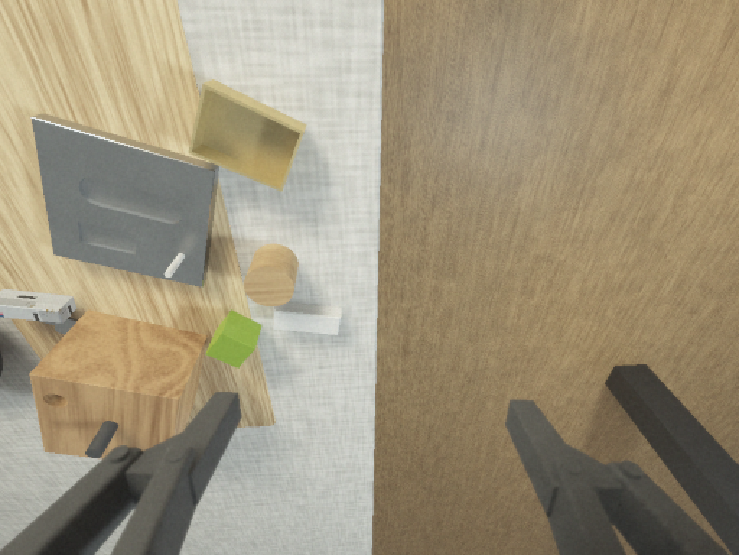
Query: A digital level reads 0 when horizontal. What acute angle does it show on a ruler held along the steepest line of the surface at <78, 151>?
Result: 0 deg
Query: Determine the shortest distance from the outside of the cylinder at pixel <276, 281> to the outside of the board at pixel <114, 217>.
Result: 3.7 centimetres
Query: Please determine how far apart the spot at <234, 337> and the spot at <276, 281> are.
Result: 8.1 centimetres
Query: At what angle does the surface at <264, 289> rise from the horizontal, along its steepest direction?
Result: 0 deg
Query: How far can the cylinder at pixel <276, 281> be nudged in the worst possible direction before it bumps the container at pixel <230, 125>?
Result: 5.9 centimetres
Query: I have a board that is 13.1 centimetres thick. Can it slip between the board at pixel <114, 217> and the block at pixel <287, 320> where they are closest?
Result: no
